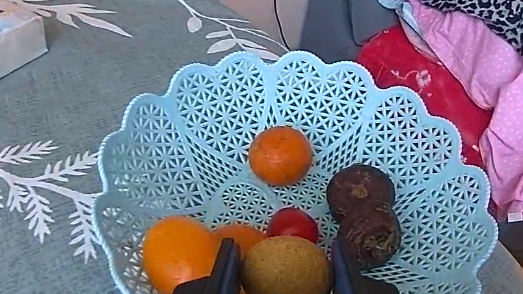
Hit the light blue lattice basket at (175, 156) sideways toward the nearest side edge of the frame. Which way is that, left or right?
Left.

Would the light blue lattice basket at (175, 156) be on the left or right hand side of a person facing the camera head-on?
Right.

